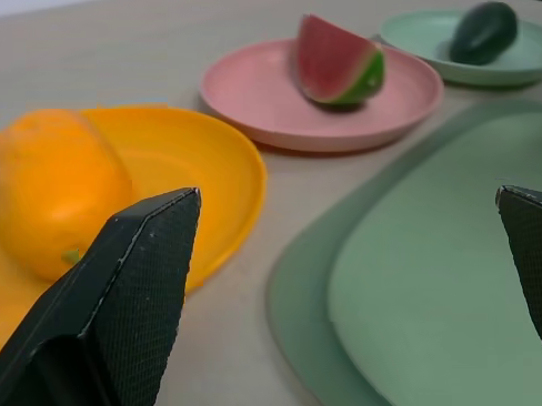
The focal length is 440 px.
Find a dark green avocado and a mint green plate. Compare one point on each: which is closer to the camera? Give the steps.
Dark green avocado: at (485, 31), depth ≈ 39.8 cm
Mint green plate: at (303, 331), depth ≈ 17.9 cm
Compare the depths: 17.9 < 39.8
Closer to the camera: mint green plate
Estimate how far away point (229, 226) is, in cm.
22.5
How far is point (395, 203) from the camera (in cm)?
24.6
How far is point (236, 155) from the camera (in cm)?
27.2
